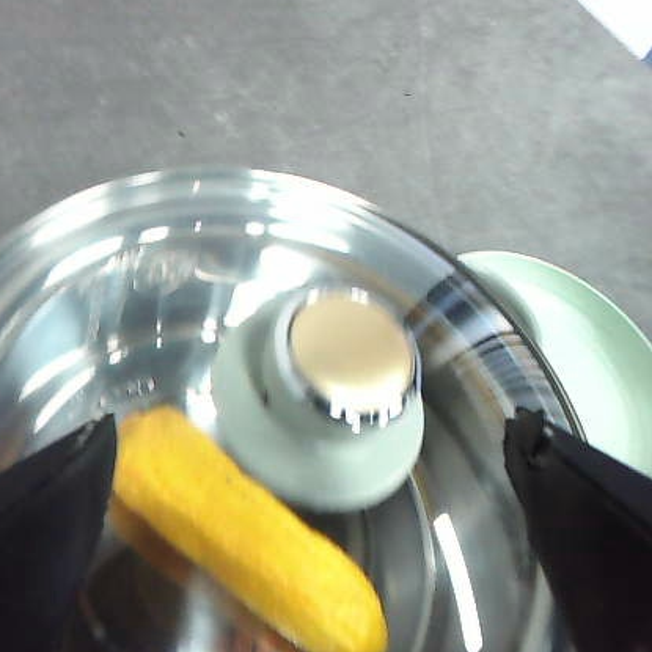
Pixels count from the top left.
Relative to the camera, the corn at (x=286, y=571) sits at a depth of 25.9 cm.
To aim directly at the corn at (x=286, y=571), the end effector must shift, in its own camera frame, down.
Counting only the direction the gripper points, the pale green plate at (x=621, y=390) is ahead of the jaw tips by 33.7 cm.
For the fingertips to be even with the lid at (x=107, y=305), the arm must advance 14.6 cm.
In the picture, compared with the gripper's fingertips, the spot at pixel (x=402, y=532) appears lower.
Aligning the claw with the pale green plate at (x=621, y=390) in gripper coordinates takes 21.9 cm to the right and 17.4 cm down.
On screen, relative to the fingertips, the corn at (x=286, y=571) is lower.
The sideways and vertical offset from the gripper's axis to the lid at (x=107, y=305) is 8.1 cm to the left and 3.2 cm down.
